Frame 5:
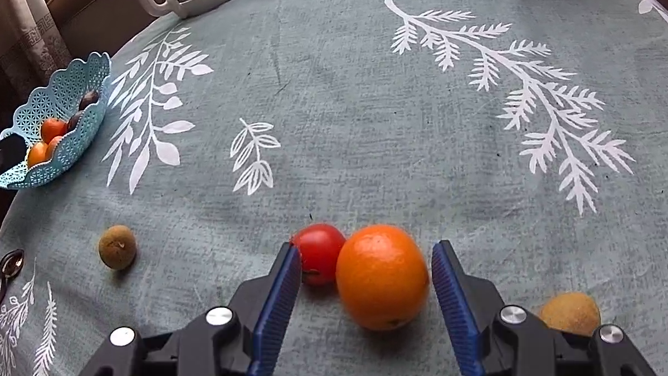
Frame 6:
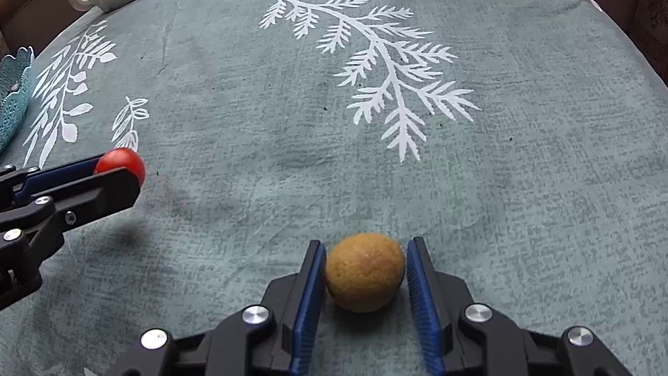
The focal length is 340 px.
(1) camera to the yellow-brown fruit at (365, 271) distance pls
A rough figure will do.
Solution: 10 cm
